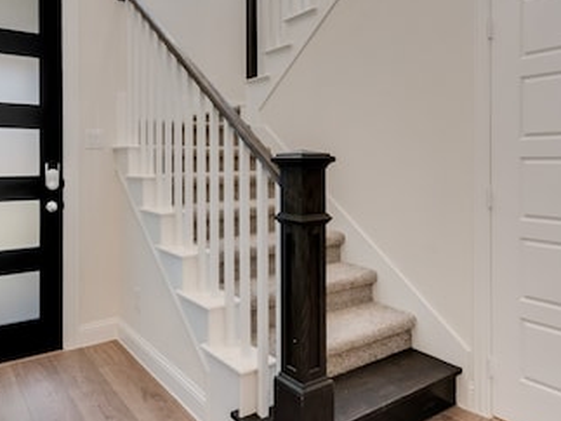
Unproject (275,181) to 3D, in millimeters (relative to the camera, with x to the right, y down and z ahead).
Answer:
(-25, -107, 1672)

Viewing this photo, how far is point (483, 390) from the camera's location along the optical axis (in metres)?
2.38

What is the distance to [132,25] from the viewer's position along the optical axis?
2809 millimetres

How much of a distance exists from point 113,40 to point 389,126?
5.92 ft

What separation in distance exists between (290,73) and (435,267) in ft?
5.29

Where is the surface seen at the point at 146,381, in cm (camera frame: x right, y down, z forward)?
(-72, 90, 255)

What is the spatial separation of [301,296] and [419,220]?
3.85 feet

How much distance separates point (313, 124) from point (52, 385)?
84.5 inches

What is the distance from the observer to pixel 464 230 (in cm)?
238

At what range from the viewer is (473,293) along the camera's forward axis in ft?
7.82

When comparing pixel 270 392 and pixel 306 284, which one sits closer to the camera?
pixel 306 284

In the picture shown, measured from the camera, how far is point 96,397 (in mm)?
2375

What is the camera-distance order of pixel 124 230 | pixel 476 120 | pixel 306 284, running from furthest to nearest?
pixel 124 230 > pixel 476 120 > pixel 306 284

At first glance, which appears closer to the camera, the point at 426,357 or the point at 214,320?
the point at 214,320

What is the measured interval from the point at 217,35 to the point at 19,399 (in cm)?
309

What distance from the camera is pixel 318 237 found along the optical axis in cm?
163

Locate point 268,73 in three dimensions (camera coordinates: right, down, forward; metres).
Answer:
(-0.10, -1.02, 3.45)

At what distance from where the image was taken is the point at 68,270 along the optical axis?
282 centimetres

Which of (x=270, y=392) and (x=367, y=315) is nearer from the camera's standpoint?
(x=270, y=392)

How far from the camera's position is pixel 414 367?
2.43 meters

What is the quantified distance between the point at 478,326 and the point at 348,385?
68cm

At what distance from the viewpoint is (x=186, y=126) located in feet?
7.47

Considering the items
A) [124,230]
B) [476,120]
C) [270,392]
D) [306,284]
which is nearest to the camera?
[306,284]
